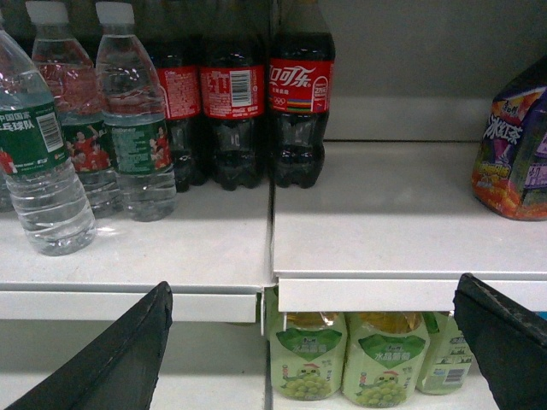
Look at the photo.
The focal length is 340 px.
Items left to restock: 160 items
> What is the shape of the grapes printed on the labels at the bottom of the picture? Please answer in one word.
Round
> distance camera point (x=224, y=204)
17.2 inches
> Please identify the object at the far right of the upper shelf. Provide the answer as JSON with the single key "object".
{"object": "purple snack bag"}
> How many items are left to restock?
160 items
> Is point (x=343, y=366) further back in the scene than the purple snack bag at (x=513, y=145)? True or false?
true
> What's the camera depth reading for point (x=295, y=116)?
16.1 inches
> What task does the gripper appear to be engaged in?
Handling or restocking shelf goods
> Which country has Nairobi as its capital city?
Kenya
